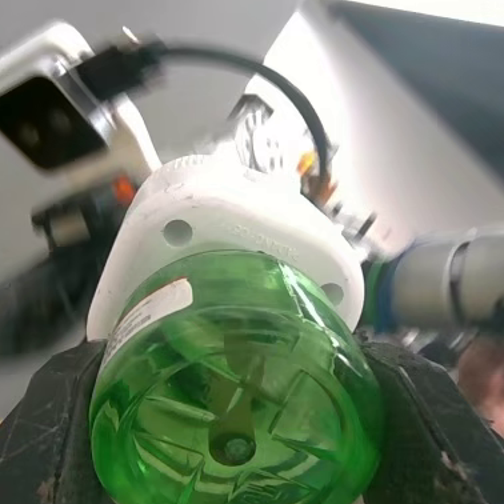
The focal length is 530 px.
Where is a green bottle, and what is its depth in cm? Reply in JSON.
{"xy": [236, 411], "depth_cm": 7.4}
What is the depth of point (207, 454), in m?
0.08
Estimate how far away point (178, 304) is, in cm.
7.7
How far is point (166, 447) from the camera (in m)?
0.08
